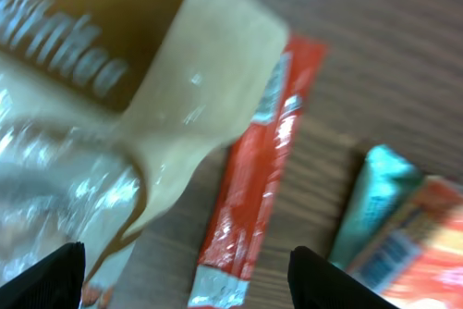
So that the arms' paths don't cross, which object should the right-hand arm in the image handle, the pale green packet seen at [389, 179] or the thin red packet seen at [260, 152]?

the pale green packet

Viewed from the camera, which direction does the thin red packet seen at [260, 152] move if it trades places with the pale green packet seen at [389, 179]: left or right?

right

